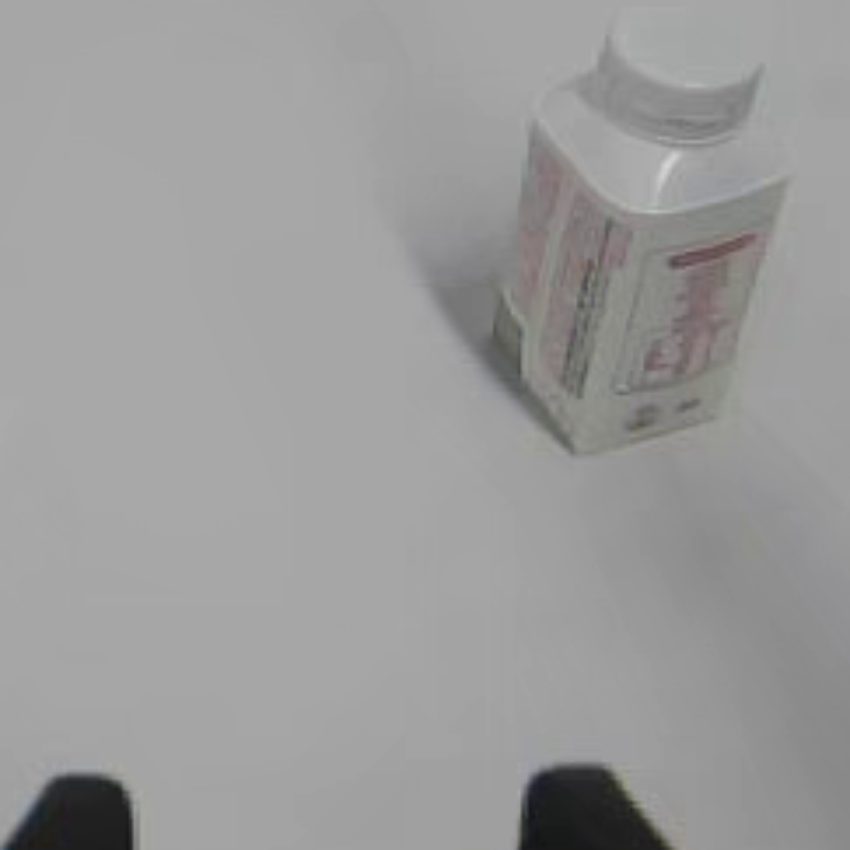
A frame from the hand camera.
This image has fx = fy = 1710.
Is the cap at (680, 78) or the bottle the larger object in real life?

The bottle

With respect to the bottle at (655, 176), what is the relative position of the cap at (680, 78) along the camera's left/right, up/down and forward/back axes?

0.004 m right, 0.021 m up, 0.009 m back

